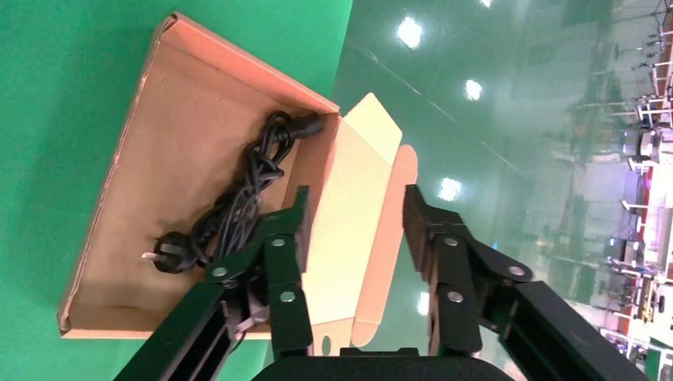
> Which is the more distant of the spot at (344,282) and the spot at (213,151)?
Looks like the spot at (344,282).
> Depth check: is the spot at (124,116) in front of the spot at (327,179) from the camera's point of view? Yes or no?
yes
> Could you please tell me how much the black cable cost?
Sorry, the photo can't show its price.
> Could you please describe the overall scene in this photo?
A black two-fingered gripper is held over an open cardboard box with a bundled black cable and plug inside, resting on a green surface. Beyond it is a shiny green floor reflecting bright lights. Along the right side there is a cluttered area with various equipment, which looks blurry and sideways.
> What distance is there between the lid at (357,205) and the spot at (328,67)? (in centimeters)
Roughly 18.0 centimeters in a straight line.
